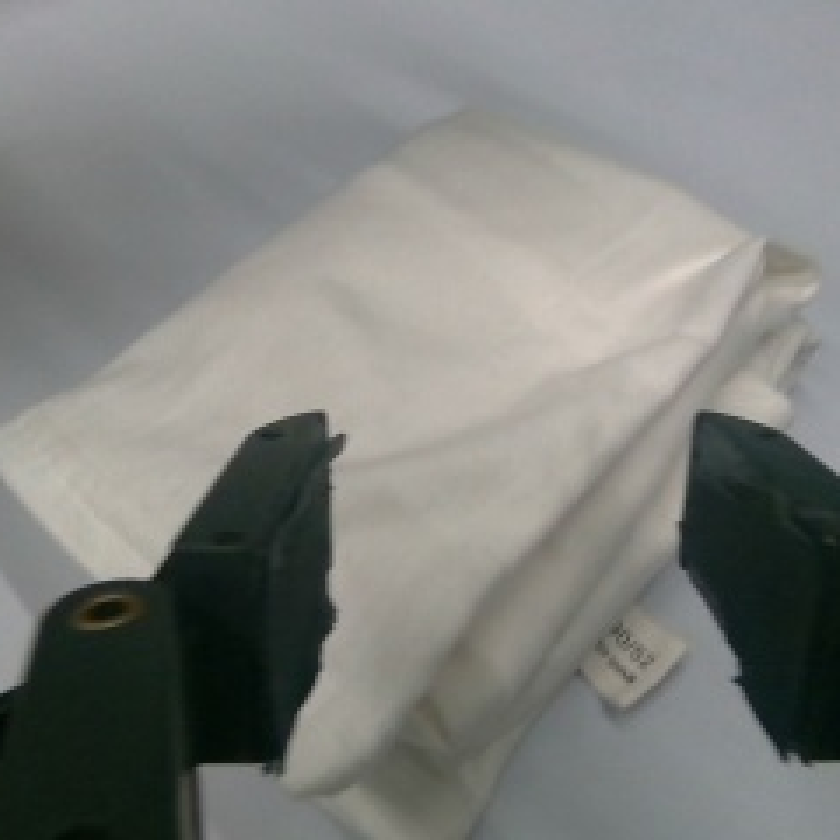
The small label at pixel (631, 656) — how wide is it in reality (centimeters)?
1.4 centimeters
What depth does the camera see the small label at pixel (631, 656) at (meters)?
0.165 meters
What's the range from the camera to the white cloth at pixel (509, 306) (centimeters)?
19.2 centimeters
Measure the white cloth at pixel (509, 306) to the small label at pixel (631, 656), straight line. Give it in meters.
0.088 meters
